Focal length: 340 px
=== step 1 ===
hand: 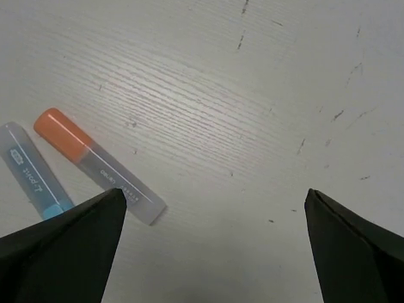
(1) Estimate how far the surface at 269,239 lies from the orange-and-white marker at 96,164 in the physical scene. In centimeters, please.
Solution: about 15.6cm
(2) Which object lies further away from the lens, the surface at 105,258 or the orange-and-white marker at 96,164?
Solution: the orange-and-white marker at 96,164
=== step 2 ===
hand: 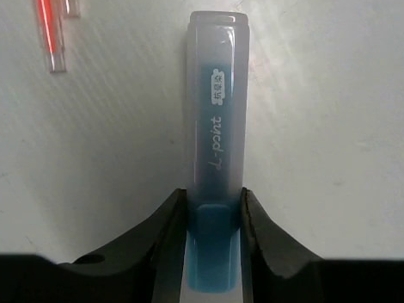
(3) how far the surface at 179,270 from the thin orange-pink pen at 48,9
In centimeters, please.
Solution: about 12.8cm
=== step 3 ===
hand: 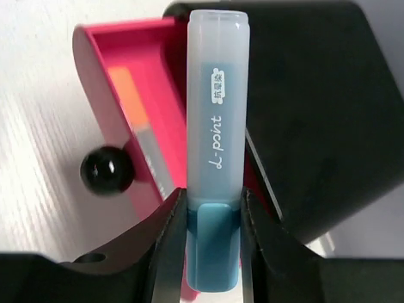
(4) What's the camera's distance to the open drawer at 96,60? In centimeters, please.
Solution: about 20.3cm
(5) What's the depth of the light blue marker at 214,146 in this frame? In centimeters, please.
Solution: about 13.3cm
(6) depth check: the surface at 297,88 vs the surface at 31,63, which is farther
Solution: the surface at 31,63
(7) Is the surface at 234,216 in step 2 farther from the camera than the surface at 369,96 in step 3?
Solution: no
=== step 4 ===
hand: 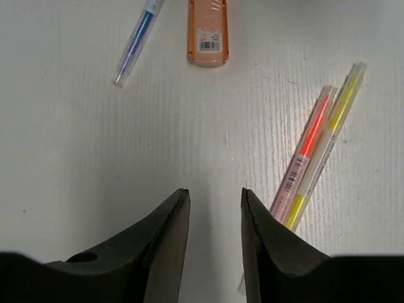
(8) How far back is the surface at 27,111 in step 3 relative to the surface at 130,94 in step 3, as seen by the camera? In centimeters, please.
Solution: about 11.2cm
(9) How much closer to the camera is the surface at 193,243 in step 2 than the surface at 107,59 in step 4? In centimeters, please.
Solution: 10.1cm
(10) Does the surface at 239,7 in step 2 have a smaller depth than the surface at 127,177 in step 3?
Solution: yes
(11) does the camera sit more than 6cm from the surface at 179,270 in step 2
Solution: yes
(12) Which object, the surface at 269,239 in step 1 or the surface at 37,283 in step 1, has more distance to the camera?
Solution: the surface at 269,239 in step 1
